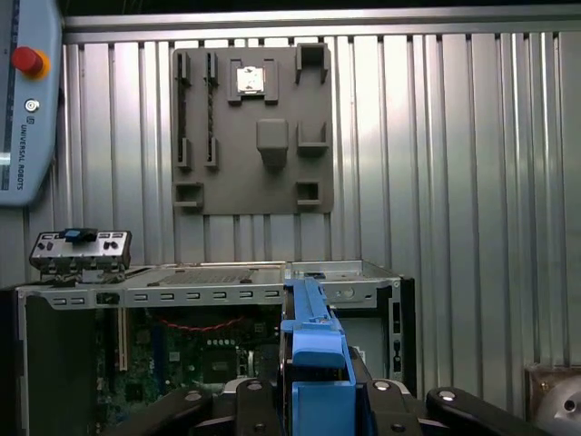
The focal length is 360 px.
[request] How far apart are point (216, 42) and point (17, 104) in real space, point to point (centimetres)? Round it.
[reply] roughly 26 centimeters
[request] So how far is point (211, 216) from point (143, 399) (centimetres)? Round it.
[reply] roughly 25 centimeters
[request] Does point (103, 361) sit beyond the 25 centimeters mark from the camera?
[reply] yes
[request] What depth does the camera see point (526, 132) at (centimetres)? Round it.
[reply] roughly 48 centimeters
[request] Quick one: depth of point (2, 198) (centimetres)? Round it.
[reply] roughly 44 centimeters
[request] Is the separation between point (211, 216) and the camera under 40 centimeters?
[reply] no
